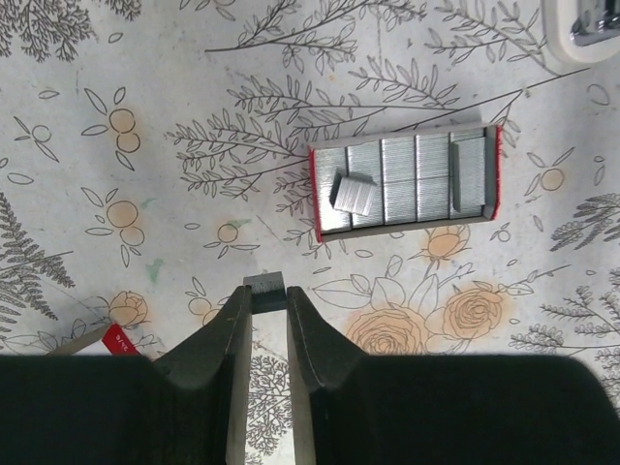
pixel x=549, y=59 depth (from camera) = 16 centimetres
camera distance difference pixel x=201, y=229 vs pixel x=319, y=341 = 8 centimetres
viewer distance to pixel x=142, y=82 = 15 centimetres
